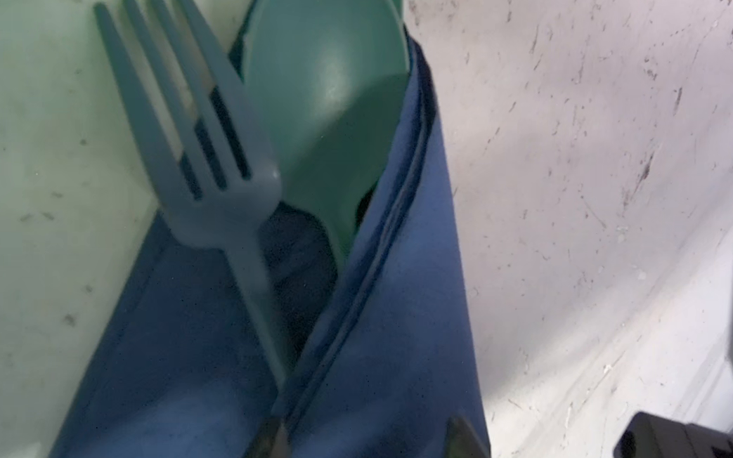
What is the distance between the camera and pixel (369, 180)?
Answer:
11.1 cm.
Tell me the distance between the camera and pixel (313, 249).
Answer:
11.6 cm.
camera to pixel (259, 206) distance pls
Answer:
9.3 cm.
How far apart are pixel (208, 213) and pixel (361, 366) in real space, point to point?
Answer:
5.6 cm.
Please report the distance between the lens and pixel (361, 366).
Answer:
12.4 cm.
